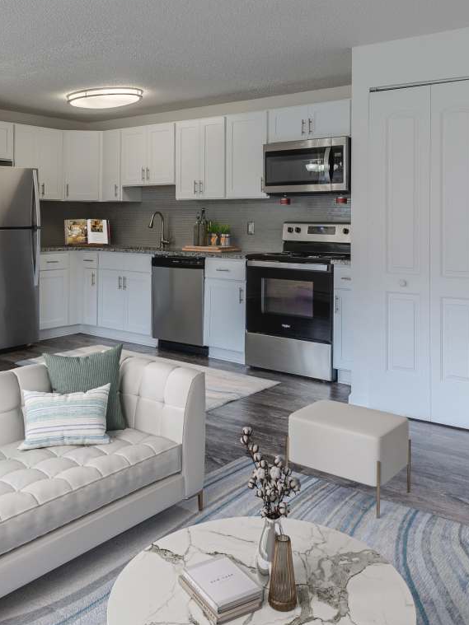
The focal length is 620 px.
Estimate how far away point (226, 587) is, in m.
1.578
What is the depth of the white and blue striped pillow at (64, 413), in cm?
252.1
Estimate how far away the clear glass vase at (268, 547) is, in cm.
165.2
